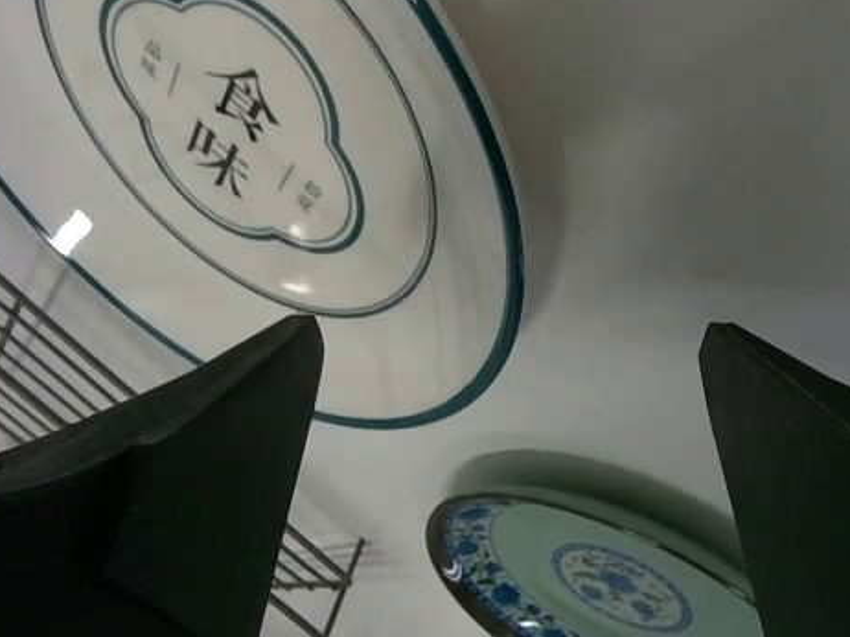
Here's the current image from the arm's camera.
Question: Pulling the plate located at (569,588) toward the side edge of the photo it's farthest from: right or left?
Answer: left

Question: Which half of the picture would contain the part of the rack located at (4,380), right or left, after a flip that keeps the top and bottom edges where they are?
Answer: right

